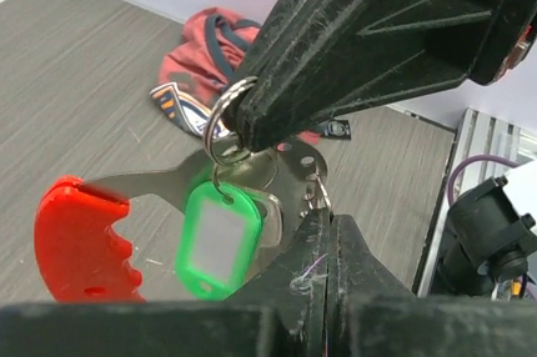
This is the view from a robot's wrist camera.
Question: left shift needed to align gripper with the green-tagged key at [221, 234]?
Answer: Yes

